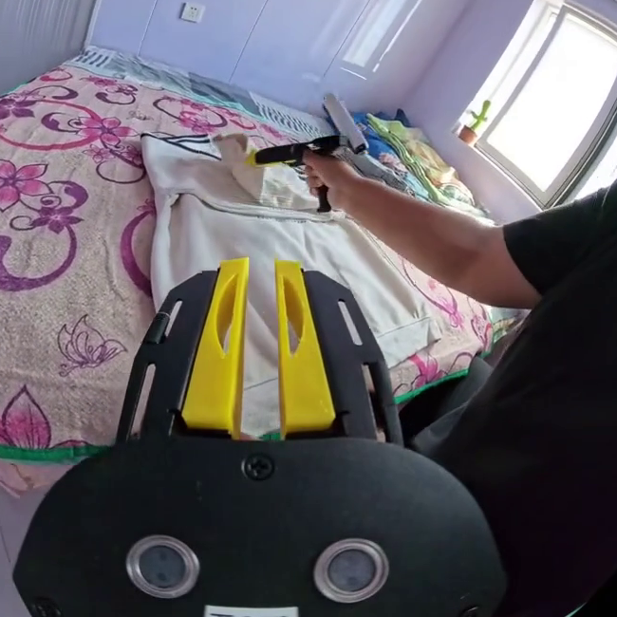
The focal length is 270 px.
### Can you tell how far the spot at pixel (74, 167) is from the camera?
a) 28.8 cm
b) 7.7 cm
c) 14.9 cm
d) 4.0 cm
a

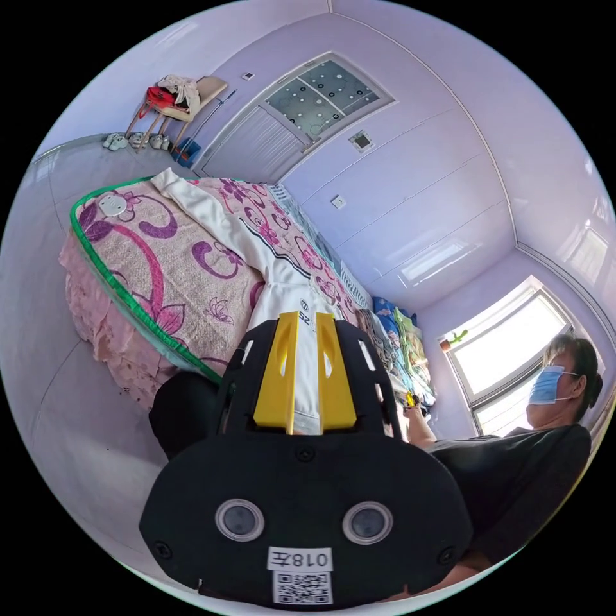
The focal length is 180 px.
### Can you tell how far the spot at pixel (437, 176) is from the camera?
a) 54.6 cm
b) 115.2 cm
b

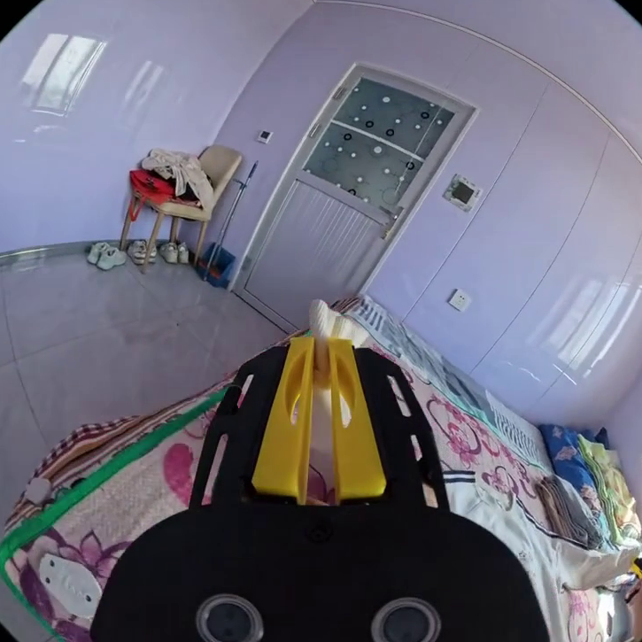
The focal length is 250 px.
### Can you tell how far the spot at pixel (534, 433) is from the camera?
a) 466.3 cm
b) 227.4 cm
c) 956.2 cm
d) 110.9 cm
d

